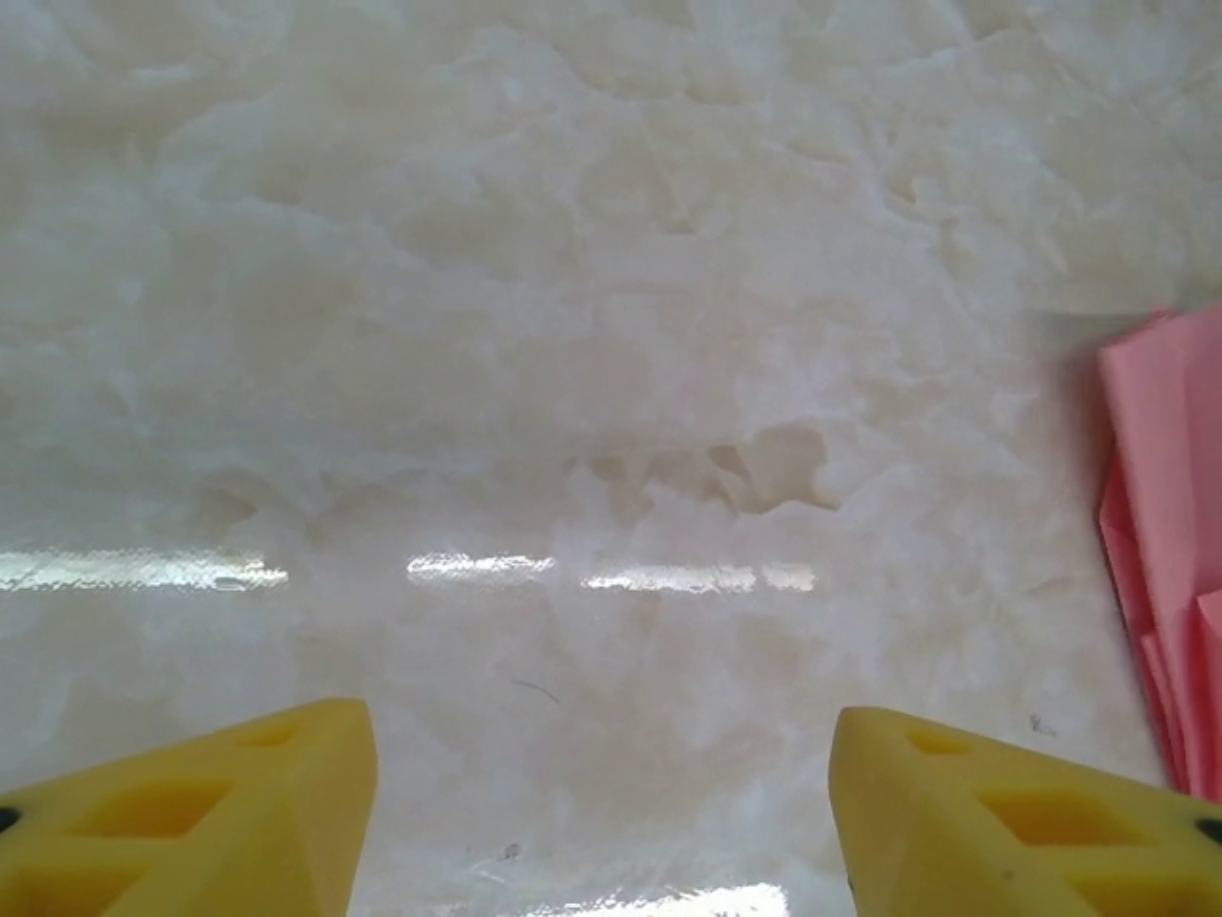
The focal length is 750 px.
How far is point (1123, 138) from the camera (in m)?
0.290
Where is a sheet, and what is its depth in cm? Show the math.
Location: (1167, 554)
Endpoints: (1159, 321), (1159, 746)
Apparent span = 746 − 321 = 425 px
Actual span ≈ 15.2 cm
Distance = focal length × actual span / apparent span = 750 × 15.2 / 425 = 26.8 cm
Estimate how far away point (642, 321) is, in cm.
21.6
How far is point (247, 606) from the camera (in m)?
0.177
